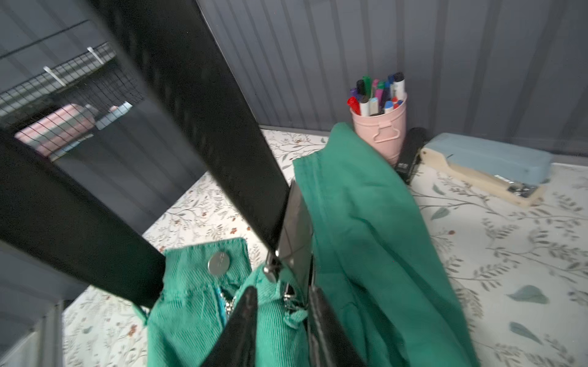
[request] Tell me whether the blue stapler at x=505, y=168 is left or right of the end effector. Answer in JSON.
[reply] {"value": "right"}
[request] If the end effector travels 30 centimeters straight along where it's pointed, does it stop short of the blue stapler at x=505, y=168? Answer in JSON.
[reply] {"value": false}
